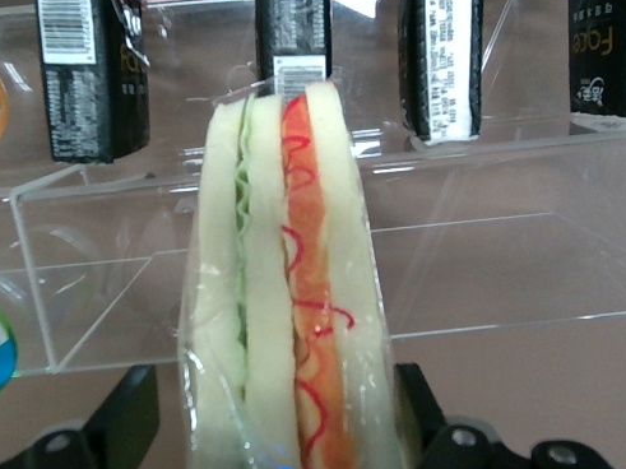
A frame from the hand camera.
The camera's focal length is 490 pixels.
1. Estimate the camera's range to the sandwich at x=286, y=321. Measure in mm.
Approx. 134 mm
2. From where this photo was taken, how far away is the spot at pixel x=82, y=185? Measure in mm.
Approx. 211 mm
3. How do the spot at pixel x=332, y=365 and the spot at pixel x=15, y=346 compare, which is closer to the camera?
The spot at pixel x=332, y=365
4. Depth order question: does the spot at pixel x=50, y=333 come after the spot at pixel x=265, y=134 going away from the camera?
Yes
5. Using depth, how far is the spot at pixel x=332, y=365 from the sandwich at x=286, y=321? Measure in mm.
Approx. 17 mm
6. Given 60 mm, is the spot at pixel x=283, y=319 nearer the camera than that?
No
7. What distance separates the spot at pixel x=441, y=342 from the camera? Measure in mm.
Approx. 376 mm
